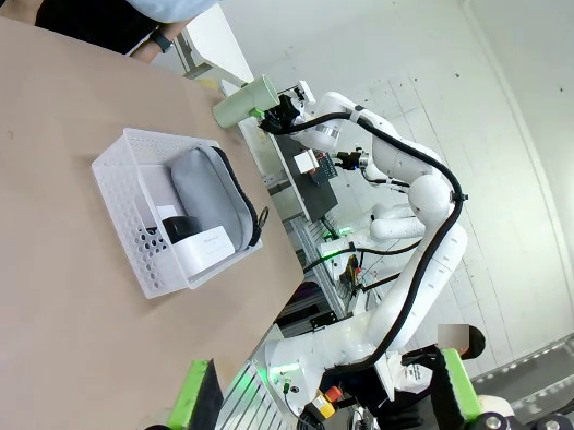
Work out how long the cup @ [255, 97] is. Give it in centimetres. 16.8 centimetres
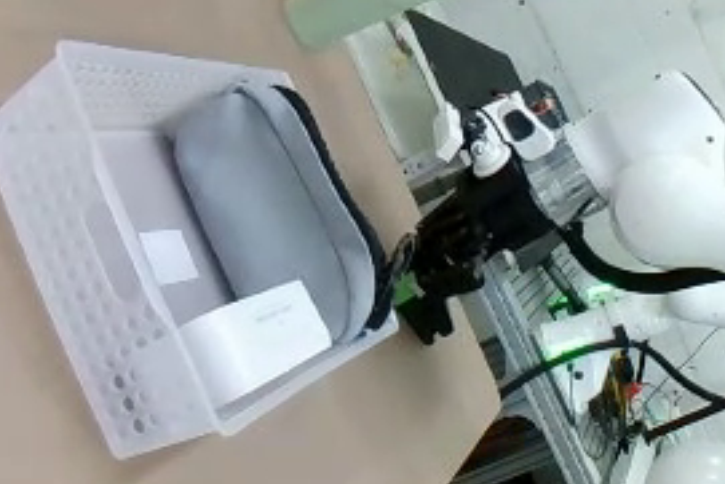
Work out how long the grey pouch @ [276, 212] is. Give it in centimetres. 18.8 centimetres
